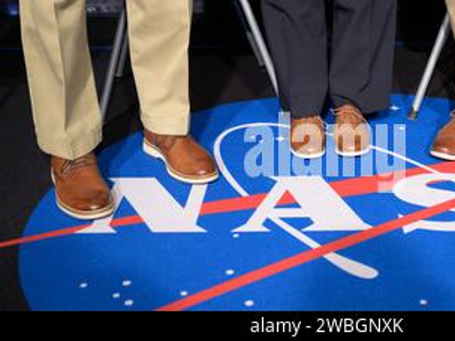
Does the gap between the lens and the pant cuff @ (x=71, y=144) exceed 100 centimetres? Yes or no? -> Yes
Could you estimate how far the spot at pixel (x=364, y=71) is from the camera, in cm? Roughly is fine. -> Approximately 334 centimetres
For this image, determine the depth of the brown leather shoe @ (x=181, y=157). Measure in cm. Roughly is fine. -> Approximately 312 centimetres
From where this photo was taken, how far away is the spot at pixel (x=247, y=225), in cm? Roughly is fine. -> Approximately 293 centimetres
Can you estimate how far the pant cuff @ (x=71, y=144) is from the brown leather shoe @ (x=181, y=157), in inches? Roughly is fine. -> Approximately 14 inches
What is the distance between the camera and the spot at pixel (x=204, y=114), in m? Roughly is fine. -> Approximately 3.59 metres
